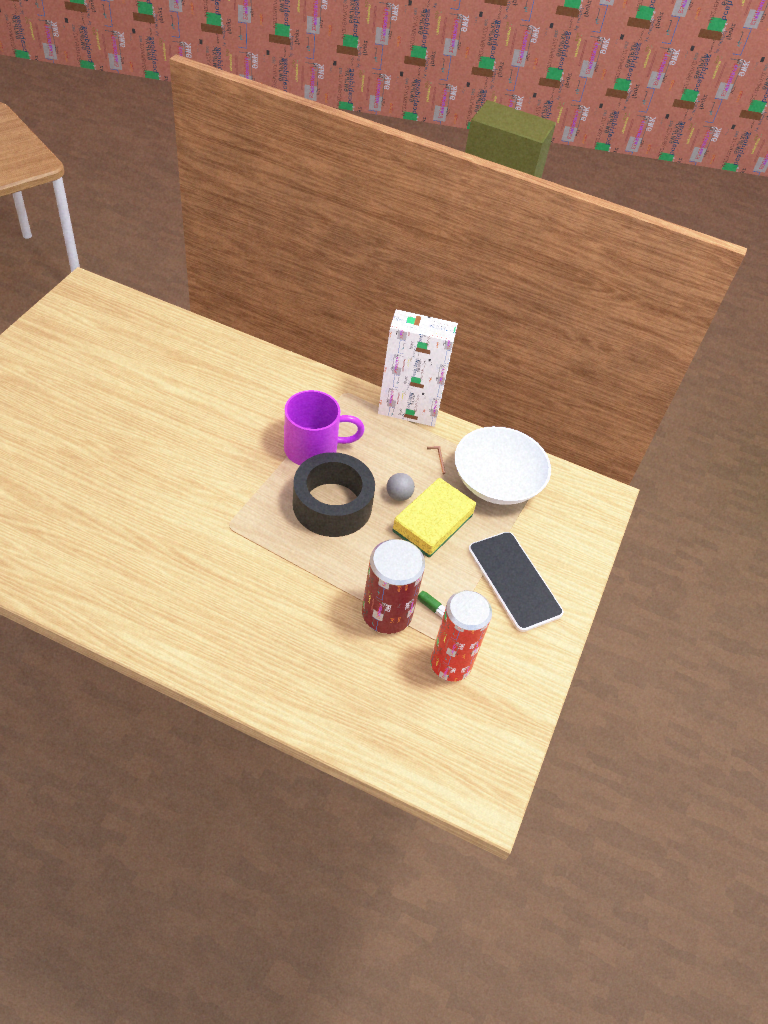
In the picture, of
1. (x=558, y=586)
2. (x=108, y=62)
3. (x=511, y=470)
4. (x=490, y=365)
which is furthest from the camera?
(x=108, y=62)

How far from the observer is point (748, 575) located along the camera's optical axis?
245.9 centimetres

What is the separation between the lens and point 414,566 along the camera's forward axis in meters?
1.06

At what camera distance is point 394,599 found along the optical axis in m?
1.07

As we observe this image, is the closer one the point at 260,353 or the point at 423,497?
the point at 423,497

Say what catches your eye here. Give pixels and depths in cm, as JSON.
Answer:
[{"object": "can", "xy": [392, 585], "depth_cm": 104.9}, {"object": "sponge", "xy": [434, 517], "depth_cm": 122.6}]

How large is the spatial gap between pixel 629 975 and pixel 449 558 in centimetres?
112.1

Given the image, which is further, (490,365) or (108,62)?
(108,62)

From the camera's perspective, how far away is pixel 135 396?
1348 millimetres

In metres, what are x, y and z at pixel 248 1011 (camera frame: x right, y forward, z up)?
(-0.256, 1.700, -0.943)

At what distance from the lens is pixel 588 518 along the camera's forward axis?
1.29m

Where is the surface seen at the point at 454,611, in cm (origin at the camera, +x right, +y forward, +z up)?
(8.0, 101.7, -11.2)

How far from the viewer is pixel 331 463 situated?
4.089ft

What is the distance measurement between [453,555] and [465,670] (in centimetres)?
19.0

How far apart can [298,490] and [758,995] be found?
57.29 inches

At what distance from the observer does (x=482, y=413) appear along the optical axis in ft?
6.00

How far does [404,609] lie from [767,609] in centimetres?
164.2

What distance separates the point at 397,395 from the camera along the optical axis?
1.34 meters
